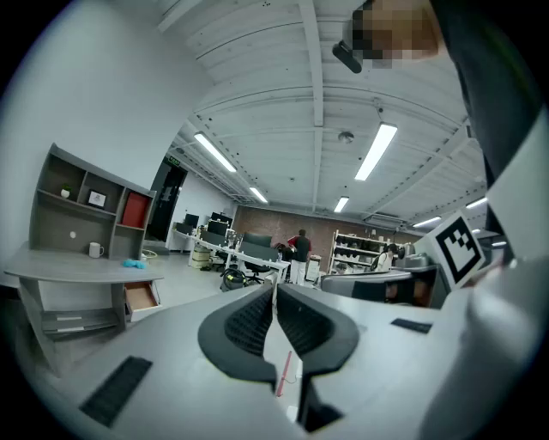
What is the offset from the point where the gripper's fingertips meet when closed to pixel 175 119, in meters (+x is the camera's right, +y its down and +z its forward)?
(-1.001, -1.051, 0.805)

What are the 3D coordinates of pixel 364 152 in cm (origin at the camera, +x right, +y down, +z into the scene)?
(158.7, -116.8, 185.5)

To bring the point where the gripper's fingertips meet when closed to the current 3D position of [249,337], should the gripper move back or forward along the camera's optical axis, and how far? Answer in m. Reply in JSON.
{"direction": "back", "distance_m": 0.042}

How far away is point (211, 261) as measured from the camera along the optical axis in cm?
374.7

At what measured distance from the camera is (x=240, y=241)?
9.243 feet

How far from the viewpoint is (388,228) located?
4199 mm

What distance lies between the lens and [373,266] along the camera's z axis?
2.474 metres

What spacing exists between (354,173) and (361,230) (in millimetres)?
3071

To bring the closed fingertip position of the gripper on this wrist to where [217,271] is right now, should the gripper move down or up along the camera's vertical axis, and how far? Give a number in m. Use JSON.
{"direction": "down", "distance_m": 1.390}

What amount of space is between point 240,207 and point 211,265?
9.524 feet

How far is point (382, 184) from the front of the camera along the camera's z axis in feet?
8.193

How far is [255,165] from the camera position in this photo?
124.28 inches

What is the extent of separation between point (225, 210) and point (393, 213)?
21.538 feet

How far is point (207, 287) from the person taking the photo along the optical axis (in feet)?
7.090

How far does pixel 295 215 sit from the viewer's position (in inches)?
204.43

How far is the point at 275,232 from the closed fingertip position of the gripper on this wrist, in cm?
505.5

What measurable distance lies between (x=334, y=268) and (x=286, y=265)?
9.075ft

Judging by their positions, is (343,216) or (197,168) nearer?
(197,168)

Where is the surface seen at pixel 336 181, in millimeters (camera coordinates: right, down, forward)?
(1577, -933, 2997)

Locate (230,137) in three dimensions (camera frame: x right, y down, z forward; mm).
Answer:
(-882, -1635, 2286)

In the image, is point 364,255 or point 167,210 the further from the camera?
point 364,255

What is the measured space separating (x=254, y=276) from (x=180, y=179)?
3.707 meters

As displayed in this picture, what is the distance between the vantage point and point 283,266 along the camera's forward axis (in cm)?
224.3

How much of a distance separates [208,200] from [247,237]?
2946 millimetres

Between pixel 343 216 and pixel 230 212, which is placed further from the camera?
pixel 230 212

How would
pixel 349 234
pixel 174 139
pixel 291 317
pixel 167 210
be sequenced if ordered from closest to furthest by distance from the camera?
pixel 291 317
pixel 174 139
pixel 167 210
pixel 349 234

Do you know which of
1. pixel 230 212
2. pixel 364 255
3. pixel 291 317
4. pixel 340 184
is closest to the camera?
pixel 291 317
